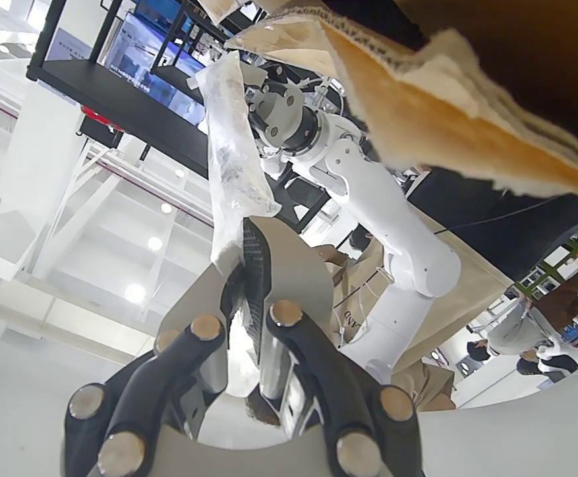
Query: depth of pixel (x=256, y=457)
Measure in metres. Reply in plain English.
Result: The camera is separated from pixel (x=256, y=457) by 0.065 metres.
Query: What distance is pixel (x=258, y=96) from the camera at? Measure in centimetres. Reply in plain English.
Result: The camera is separated from pixel (x=258, y=96) by 34.3 centimetres.
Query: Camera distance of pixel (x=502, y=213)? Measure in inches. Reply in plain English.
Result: From where the picture was taken, pixel (x=502, y=213) is about 30.9 inches away.
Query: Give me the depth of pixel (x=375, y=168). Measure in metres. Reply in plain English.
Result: From the lens, pixel (x=375, y=168) is about 0.506 metres away.
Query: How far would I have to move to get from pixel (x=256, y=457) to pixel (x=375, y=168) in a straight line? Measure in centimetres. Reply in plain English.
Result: Pixel (x=375, y=168) lies at a distance from pixel (x=256, y=457) of about 48.5 centimetres.
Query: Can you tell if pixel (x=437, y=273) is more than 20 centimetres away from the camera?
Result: yes
